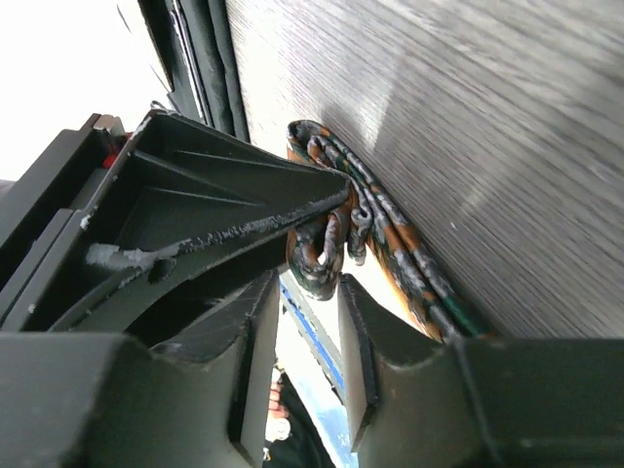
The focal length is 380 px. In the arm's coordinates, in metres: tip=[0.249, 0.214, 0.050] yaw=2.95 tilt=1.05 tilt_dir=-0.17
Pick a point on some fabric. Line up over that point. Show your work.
Fabric: at (369, 219)
Spot straight below the gripper: (364, 251)
Offset right in the image ≈ -0.004 m
Offset up in the image ≈ 0.016 m
Image right, in the arm's axes = (cos(yaw), sin(yaw)) = (cos(2.95), sin(2.95)) = (-0.982, 0.190)
Image up, in the arm's axes = (-sin(yaw), cos(yaw)) = (-0.190, -0.982)
Move = offset right · image right + offset up · image up = -0.004 · (-0.982, 0.190) + 0.016 · (-0.190, -0.982) = (0.001, -0.016) m
New position = tip + move = (0.249, 0.214) + (0.001, -0.016) = (0.250, 0.198) m
Length of the move = √(0.001² + (-0.016)²) = 0.016 m
Lined up before moving (within 0.02 m)? 0.016 < 0.02, so yes
